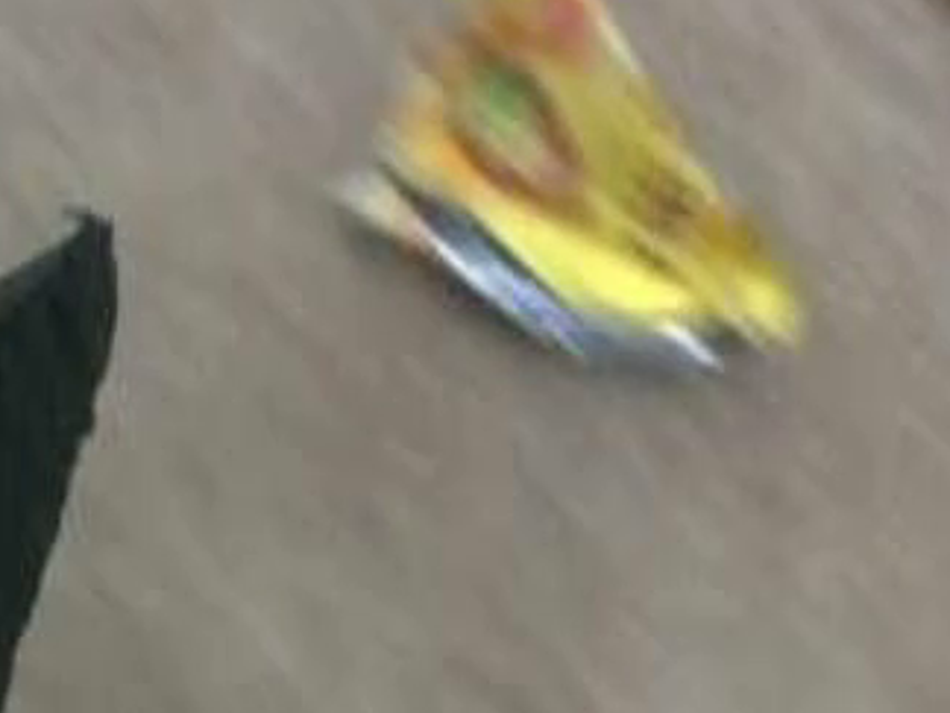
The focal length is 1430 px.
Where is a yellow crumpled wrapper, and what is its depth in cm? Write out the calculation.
Position in the image: (579, 168)
Edges: (454, 283), (679, 129)
Apparent size = √((679 − 454)² + (283 − 129)²) = 273 px
True size ≈ 6.6 cm
Depth = focal length × true size / apparent size = 1430 × 6.6 / 273 = 34.6 cm
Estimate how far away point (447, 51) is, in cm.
37.9
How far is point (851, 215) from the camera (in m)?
0.43
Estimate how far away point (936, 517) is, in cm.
37.6
